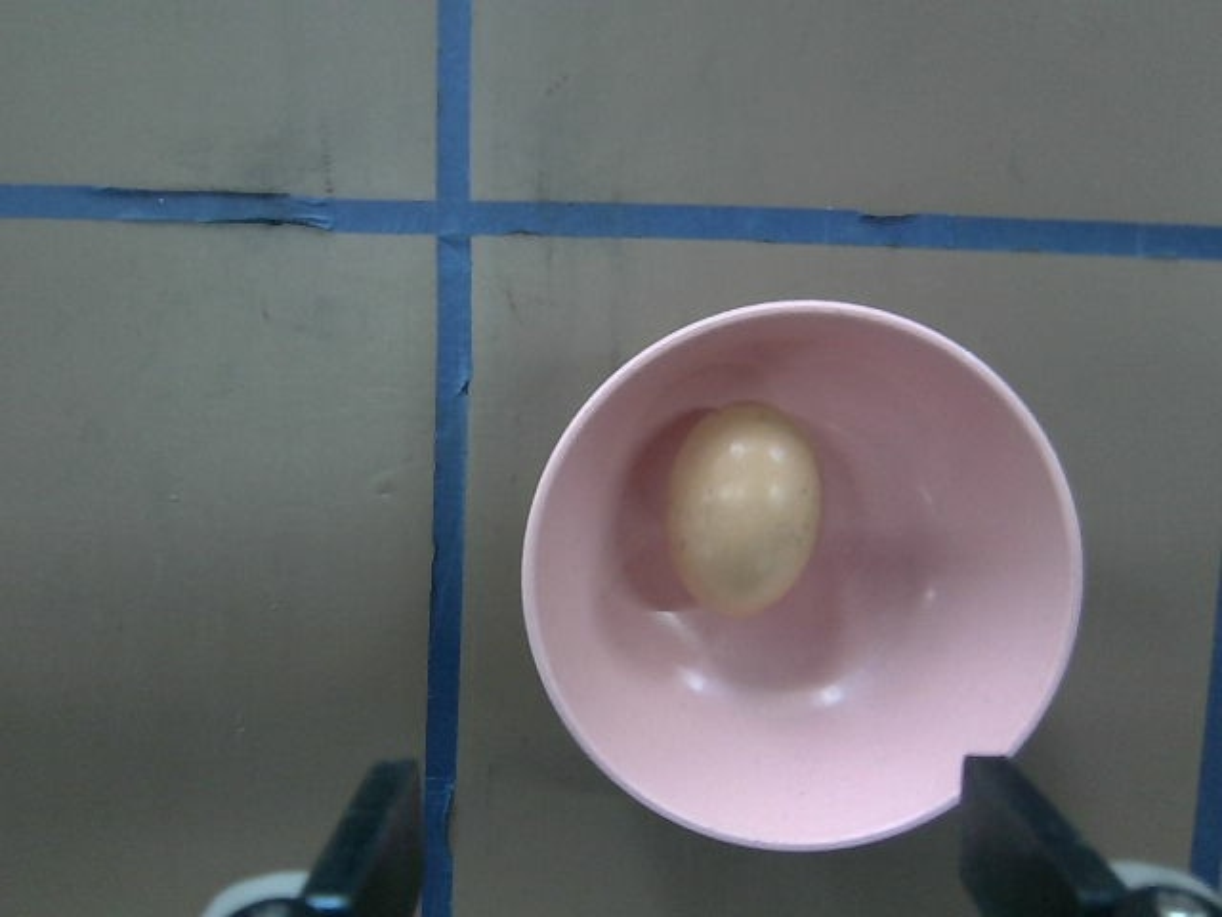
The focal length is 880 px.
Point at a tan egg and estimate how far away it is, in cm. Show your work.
Position in the image: (745, 507)
Opposite edges: (743, 404), (743, 616)
Span in the image = 616 - 404 = 212 px
Physical span ≈ 5.8 cm
Distance from the camera = focal length × physical span / span in the image = 880 × 5.8 / 212 = 24.1 cm
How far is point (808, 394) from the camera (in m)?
0.248
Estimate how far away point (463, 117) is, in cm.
26.4
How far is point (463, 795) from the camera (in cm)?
27.9
